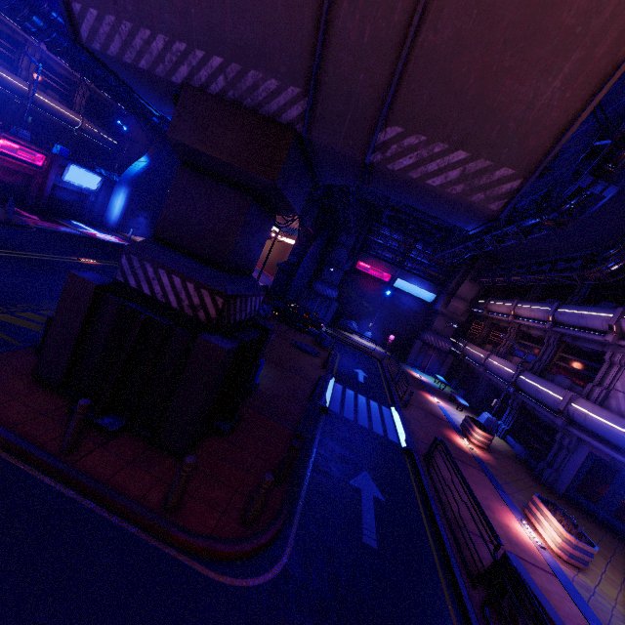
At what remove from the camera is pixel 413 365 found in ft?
105

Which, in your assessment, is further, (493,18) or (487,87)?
(487,87)

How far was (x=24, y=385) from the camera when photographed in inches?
273

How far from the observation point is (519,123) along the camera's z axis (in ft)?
16.5

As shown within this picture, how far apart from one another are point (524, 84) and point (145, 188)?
121 ft

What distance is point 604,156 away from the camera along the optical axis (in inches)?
358

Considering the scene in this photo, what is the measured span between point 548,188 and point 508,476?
12554 millimetres

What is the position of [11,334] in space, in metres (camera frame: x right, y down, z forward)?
(-8.44, 0.62, 8.76)

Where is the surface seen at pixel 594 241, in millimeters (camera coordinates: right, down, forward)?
(15524, -3901, 17219)

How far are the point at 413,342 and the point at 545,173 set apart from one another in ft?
76.1

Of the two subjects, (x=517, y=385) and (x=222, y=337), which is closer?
(x=222, y=337)

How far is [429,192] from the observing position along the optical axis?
21.5ft

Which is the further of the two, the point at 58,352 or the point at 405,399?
the point at 405,399

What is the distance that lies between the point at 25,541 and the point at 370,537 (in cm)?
653

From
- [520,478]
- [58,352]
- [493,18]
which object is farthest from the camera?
[520,478]

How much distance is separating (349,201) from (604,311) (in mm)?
14714

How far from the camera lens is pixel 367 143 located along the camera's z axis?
6148 millimetres

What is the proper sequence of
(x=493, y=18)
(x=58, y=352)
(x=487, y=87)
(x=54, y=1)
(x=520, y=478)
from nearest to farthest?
(x=493, y=18) < (x=487, y=87) < (x=58, y=352) < (x=520, y=478) < (x=54, y=1)

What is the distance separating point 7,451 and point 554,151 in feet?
34.9

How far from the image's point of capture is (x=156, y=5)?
5914 millimetres

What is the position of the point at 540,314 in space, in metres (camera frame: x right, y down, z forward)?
(15.28, 0.16, 20.94)

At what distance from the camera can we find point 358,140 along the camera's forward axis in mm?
6176

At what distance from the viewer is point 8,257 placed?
1389cm
